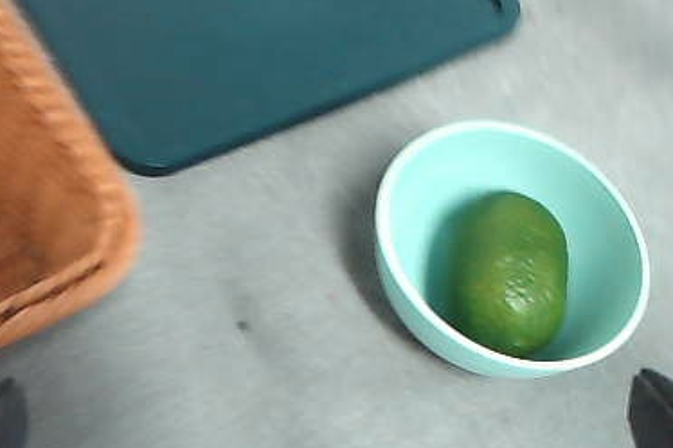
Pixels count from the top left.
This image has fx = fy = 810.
Q: Tell the distance of the fingers tips to the bowl at [603, 308]. Report lengths in centimetres.
A: 26.1 cm
